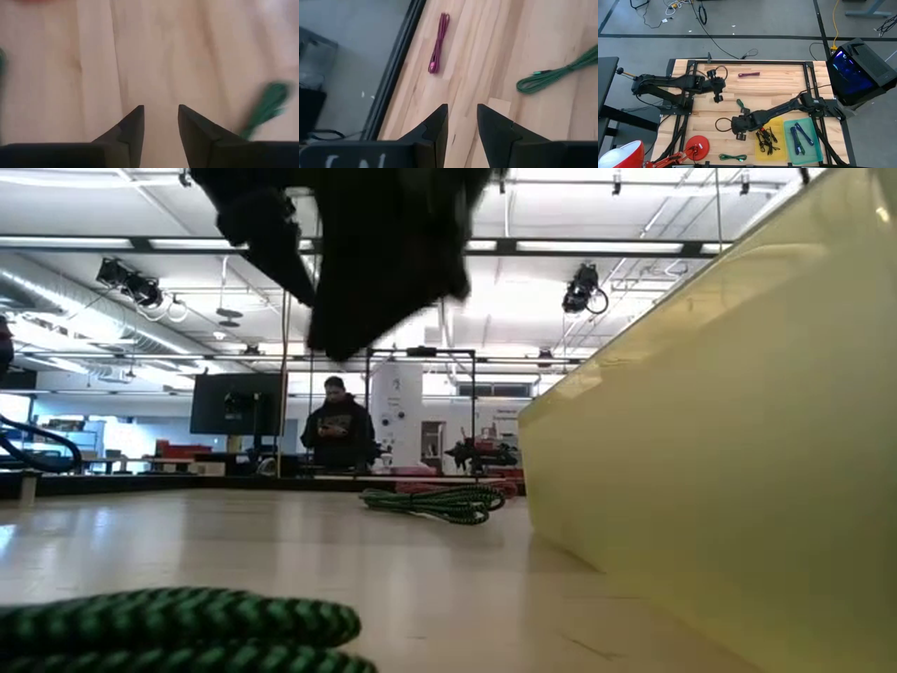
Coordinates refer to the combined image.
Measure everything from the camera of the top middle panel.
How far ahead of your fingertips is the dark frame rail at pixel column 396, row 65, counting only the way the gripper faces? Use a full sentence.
The fingertips would come level with the dark frame rail at pixel column 396, row 65 after a forward move of 0.306 m.
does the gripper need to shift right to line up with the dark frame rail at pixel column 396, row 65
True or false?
False.
